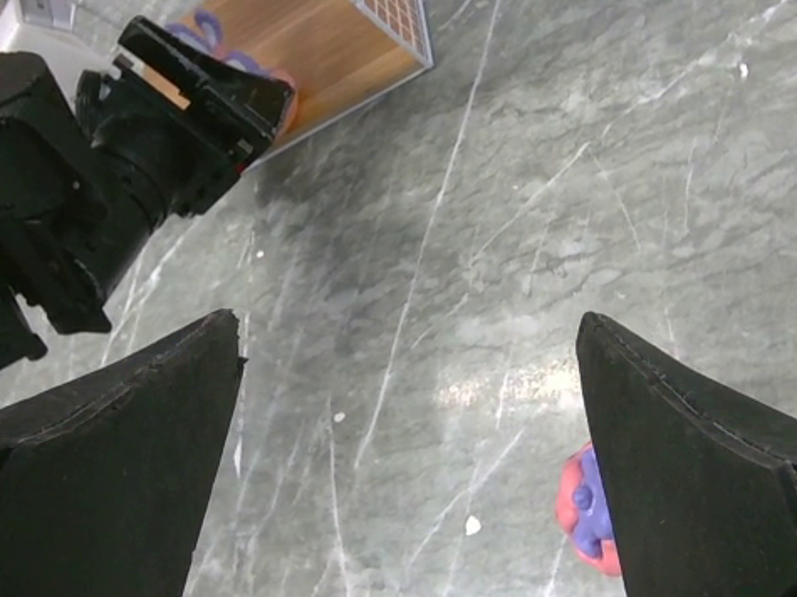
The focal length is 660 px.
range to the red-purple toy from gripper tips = 17.2 centimetres
